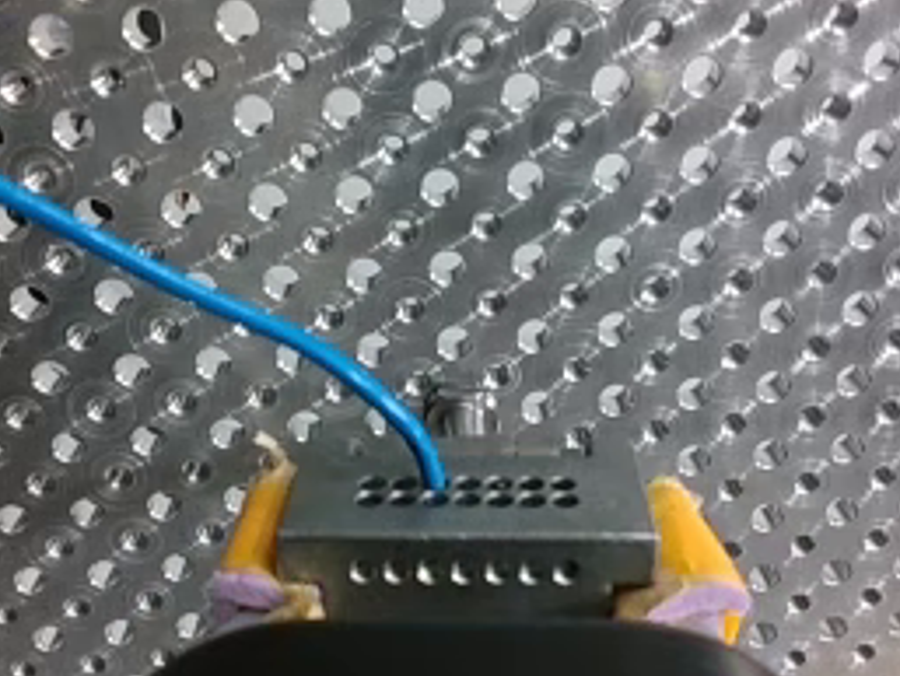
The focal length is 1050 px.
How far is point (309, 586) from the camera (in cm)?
13.3
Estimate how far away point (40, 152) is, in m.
0.24
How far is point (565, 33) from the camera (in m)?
0.23
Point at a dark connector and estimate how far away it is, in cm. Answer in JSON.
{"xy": [464, 523], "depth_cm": 13.4}
